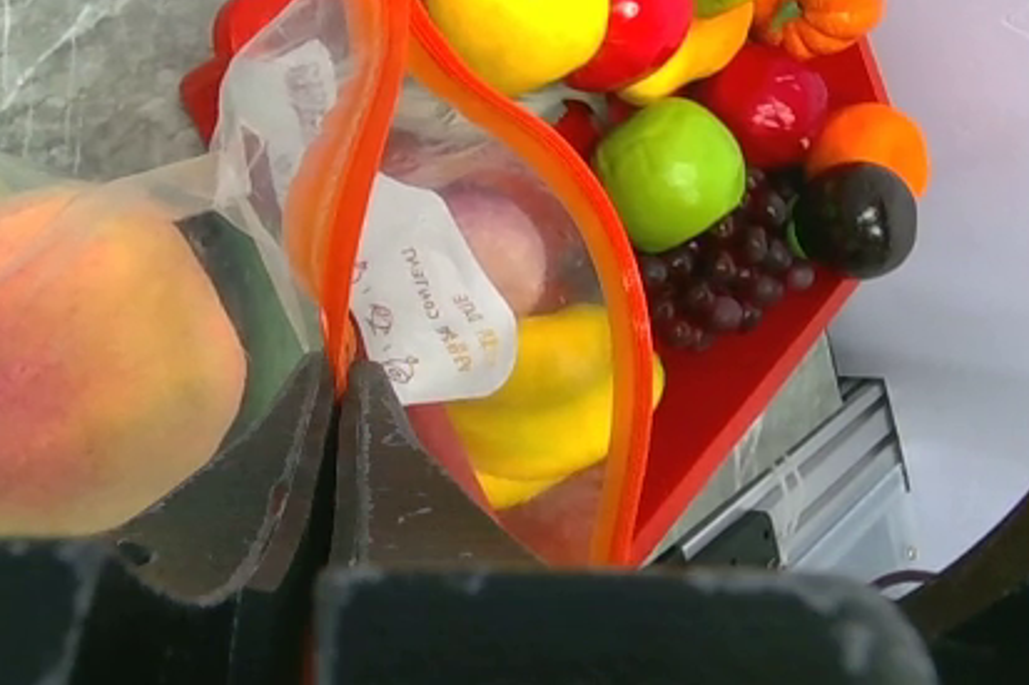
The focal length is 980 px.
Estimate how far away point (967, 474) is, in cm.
71.2
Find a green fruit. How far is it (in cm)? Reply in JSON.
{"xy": [673, 170], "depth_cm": 49.2}
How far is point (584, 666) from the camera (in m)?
0.031
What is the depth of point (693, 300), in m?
0.526
